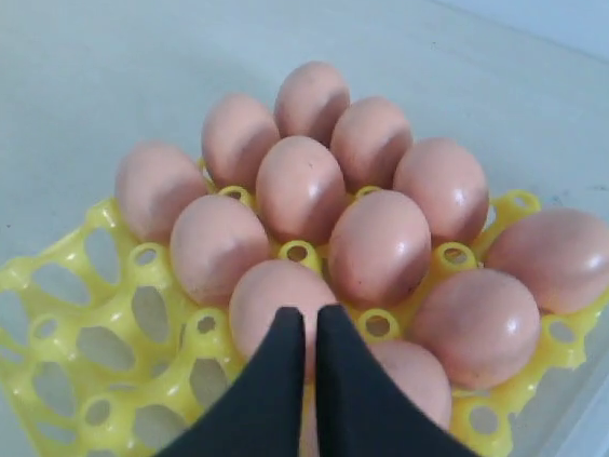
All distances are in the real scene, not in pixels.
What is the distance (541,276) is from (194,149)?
240 millimetres

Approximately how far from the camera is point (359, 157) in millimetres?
269

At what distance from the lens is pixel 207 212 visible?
0.758 feet

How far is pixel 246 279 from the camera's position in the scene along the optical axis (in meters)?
0.209

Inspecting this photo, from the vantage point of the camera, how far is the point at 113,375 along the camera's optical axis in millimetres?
244

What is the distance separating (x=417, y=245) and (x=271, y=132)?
4.19 inches

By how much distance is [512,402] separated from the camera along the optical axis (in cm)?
20.8

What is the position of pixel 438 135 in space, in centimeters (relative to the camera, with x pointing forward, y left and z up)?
(35.7, -9.1, 6.3)

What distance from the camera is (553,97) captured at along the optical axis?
37.2 centimetres

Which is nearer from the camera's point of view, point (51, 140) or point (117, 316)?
point (117, 316)

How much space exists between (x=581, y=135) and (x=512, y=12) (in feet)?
0.450

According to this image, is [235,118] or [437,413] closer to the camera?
[437,413]

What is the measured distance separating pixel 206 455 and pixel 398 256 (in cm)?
16.2

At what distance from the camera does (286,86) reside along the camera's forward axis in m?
0.302

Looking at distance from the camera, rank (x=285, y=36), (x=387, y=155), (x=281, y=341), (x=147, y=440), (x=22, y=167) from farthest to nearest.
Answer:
(x=285, y=36)
(x=22, y=167)
(x=387, y=155)
(x=147, y=440)
(x=281, y=341)

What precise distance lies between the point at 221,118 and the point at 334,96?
2.51 inches

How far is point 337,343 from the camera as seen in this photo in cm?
9.9

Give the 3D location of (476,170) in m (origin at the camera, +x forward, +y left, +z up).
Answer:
(0.248, -0.081, 0.027)

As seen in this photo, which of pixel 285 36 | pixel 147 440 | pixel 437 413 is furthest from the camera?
pixel 285 36

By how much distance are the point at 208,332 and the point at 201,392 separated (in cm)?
2.9

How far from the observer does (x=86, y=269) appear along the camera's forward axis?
0.279 metres

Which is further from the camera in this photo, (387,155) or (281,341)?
(387,155)

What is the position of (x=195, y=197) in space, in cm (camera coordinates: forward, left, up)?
(26.2, 5.3, 1.5)
